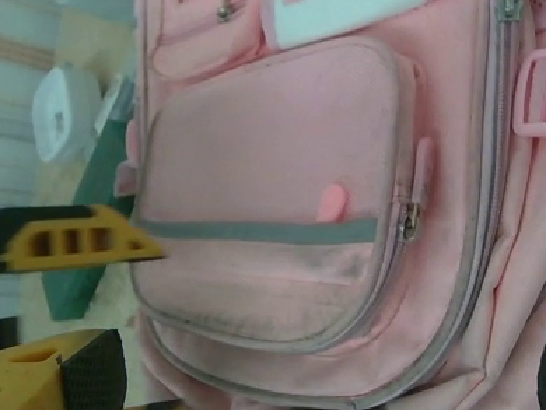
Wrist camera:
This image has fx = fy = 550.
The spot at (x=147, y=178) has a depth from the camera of 37cm.
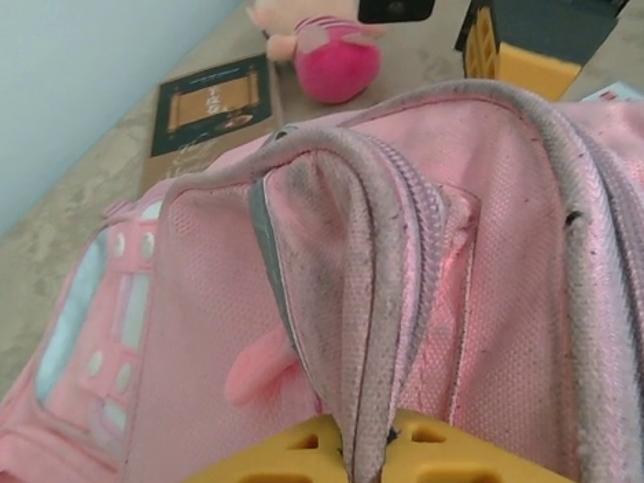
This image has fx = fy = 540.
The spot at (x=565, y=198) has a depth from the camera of 10cm.
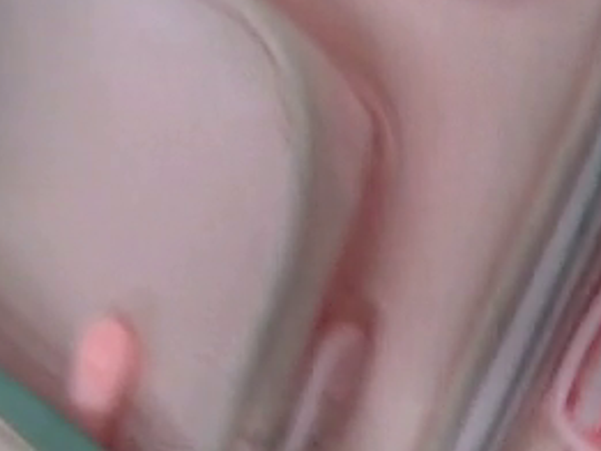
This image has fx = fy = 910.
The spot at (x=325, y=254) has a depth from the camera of 16cm.
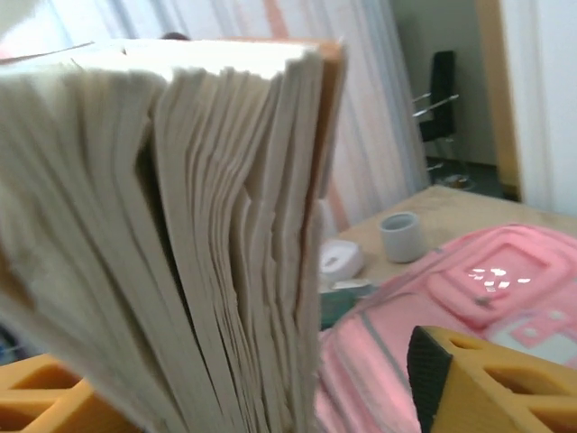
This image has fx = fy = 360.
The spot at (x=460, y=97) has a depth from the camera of 264cm.
